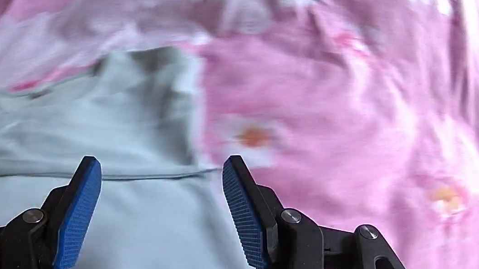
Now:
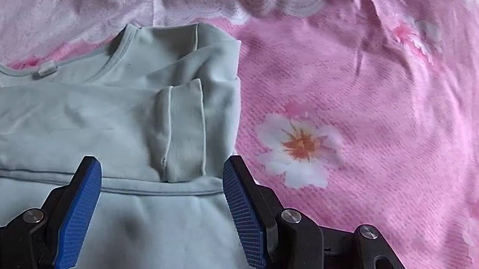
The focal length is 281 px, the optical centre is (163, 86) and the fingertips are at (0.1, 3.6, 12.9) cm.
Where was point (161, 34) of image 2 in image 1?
[136, 56]
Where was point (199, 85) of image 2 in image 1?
[168, 95]
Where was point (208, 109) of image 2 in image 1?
[175, 114]
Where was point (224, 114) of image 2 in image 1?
[188, 116]
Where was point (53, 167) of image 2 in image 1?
[51, 167]
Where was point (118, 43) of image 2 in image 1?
[100, 65]
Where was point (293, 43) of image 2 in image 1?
[246, 56]
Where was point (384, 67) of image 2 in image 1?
[325, 70]
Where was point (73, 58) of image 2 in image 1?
[63, 80]
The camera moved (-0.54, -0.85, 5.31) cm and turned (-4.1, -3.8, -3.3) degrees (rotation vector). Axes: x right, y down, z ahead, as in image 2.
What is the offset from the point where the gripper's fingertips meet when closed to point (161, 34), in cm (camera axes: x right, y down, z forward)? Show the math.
Same point in image 1: (136, 56)
Lens distortion: small
Corrected for the turn = (136, 56) rotated by (4.1, 3.8, 3.3) degrees = (157, 35)
Parallax in x = 157 - 161 = -4 px, too small to triangulate
Depth by eye: about 25.5 cm
Right of the camera = (x - centre x) * depth / focal length = (161 - 163) * 25.5 / 281 = -0.2 cm
Down from the camera = (y - centre y) * depth / focal length = (34 - 86) * 25.5 / 281 = -4.7 cm
From the fingertips = (right, down, depth) - fingertips = (-0.2, -4.7, 25.5) - (0.1, 3.6, 12.9) = (-0.3, -8.3, 12.6) cm
Between the fingers? no
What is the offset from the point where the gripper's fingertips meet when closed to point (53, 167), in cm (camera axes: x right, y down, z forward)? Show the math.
Same point in image 1: (51, 167)
Lens distortion: significant, but it mostly cancels in the depth
Corrected for the turn = (51, 167) rotated by (4.1, 3.8, 3.3) degrees = (70, 138)
Parallax in y = 138 - 167 = -29 px
Pixels from centre = 138 - 86 = 52 px
Depth = (focal length * move down - pixels from centre * move ahead) / parallax = (281 * (-0.85) - 52 * 5.31) / (-29) = (-238.85 - 276.12) / (-29) = -514.97 / (-29) = 17.8 cm
Right of the camera: about -7.6 cm
Down from the camera: about 5.6 cm
From the fingertips = (right, down, depth) - fingertips = (-7.6, 5.6, 17.8) - (0.1, 3.6, 12.9) = (-7.7, 2.0, 4.9) cm
Between the fingers? no
